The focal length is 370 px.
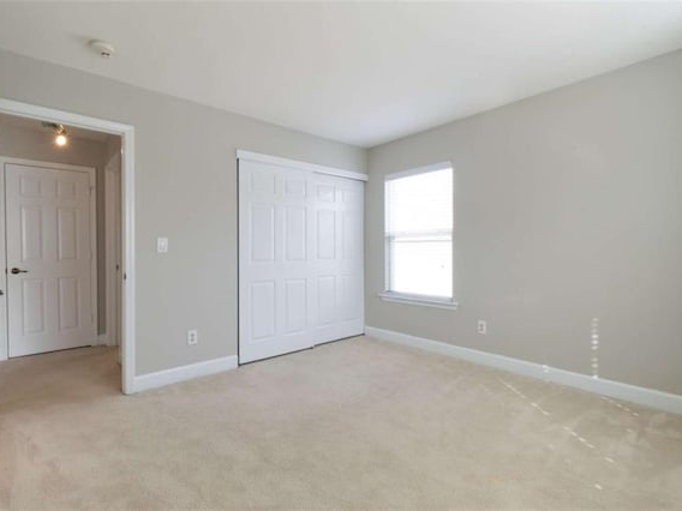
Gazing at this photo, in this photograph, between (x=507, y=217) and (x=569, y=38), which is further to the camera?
(x=507, y=217)

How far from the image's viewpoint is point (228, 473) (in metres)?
1.88

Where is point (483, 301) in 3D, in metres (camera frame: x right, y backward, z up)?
(1.39, -3.66, -0.45)

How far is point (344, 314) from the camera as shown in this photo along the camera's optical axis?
4663mm

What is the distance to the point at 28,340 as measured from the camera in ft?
12.9

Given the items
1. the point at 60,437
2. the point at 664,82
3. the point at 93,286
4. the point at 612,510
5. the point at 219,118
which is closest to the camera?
the point at 612,510

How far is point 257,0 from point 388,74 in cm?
117

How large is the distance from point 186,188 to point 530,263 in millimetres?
3106

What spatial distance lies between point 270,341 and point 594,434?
9.11 ft

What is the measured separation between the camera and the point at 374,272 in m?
4.80

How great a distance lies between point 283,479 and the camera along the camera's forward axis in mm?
1834

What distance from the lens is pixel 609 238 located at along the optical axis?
287 cm

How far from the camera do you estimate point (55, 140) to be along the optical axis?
4.10 meters

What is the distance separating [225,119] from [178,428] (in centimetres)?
265

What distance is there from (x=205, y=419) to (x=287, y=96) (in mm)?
2602

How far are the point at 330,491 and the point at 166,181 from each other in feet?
8.62

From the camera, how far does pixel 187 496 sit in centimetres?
170

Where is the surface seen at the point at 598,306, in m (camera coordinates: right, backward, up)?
(2.00, -2.93, -0.40)

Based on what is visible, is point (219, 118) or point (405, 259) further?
point (405, 259)

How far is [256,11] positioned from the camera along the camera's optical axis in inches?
79.9

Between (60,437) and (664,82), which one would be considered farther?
(664,82)

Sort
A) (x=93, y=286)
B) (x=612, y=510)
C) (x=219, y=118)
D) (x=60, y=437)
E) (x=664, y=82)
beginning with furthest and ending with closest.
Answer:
(x=93, y=286), (x=219, y=118), (x=664, y=82), (x=60, y=437), (x=612, y=510)

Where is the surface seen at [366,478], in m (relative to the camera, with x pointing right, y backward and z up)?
(0.13, -1.85, -1.11)
